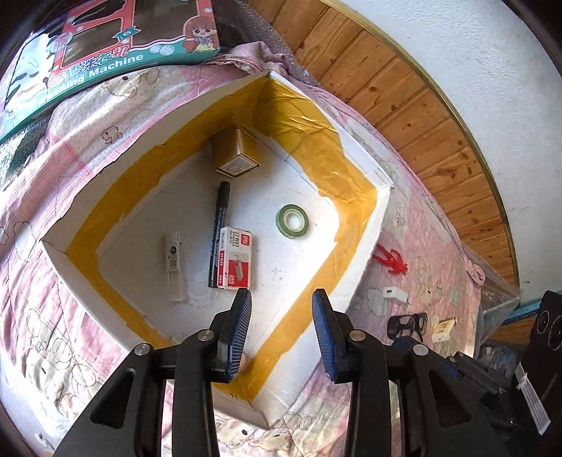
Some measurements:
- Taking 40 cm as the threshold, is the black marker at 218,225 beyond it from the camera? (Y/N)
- N
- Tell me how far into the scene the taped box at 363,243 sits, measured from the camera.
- 22.2 cm
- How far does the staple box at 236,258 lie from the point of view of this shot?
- 24.5 cm
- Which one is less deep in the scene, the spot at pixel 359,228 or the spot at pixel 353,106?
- The spot at pixel 359,228
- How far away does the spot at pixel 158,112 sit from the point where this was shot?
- 26.2 cm
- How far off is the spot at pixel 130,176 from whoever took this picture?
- 16.3 cm
